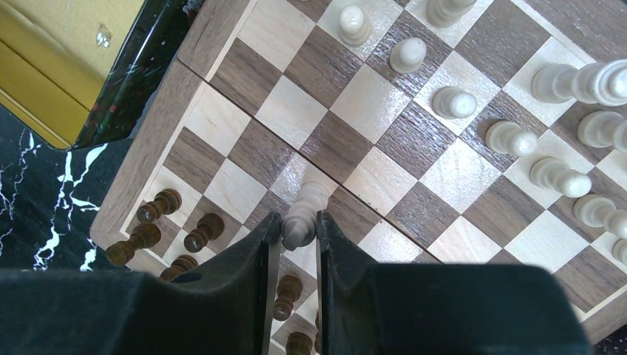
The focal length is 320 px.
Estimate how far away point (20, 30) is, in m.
0.21
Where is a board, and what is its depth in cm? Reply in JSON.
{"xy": [294, 109], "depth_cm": 17.2}
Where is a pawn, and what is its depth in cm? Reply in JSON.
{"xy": [551, 174], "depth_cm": 14.8}
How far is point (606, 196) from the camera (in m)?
0.16
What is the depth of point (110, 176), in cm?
23.3
